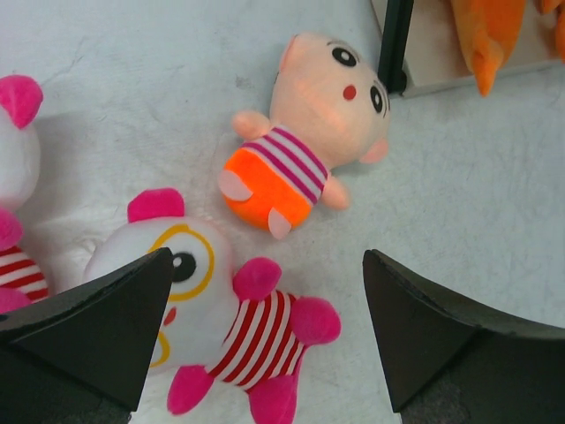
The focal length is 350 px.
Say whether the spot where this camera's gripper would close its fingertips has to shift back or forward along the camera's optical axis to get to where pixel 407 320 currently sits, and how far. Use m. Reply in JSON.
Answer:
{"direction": "back", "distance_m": 0.052}

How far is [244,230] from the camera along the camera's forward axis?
32.7 centimetres

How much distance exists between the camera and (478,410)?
6.6cm

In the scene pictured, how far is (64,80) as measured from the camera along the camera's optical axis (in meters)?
0.303

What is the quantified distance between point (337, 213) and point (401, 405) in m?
0.257

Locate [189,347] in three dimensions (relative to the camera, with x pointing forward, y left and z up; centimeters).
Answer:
(23.3, 6.1, -8.9)

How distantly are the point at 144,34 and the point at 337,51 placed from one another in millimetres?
186

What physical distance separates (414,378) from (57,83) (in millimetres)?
350

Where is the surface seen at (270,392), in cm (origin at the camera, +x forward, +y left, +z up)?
(26.0, 0.8, -13.3)

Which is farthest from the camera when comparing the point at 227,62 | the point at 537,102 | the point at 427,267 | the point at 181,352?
the point at 537,102

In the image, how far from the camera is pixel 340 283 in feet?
1.132

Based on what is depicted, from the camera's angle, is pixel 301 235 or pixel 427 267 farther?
pixel 427 267

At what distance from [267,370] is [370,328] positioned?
0.430 ft

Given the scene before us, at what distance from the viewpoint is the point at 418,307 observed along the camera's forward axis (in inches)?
3.53

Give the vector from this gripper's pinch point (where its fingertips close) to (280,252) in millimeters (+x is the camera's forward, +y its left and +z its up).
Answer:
(184, -5, -18)

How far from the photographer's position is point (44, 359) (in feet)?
0.227

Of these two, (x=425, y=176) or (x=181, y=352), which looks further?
(x=425, y=176)

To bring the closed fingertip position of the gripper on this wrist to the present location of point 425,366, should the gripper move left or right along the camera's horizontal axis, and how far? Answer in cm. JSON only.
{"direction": "right", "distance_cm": 4.1}

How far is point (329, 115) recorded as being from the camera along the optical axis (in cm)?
26.3

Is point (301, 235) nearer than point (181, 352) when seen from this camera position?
No

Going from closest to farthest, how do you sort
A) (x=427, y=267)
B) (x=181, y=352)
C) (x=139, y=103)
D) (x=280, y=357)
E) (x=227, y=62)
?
(x=181, y=352) < (x=280, y=357) < (x=139, y=103) < (x=227, y=62) < (x=427, y=267)

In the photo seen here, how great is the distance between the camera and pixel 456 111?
402 mm

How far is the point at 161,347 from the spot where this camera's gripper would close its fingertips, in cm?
12.7

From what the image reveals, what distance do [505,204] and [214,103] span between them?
0.349 m

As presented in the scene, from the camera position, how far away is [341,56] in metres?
0.271

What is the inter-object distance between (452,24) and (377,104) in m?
0.188

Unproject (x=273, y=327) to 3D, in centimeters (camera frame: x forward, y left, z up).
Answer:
(26.3, 0.6, -8.4)
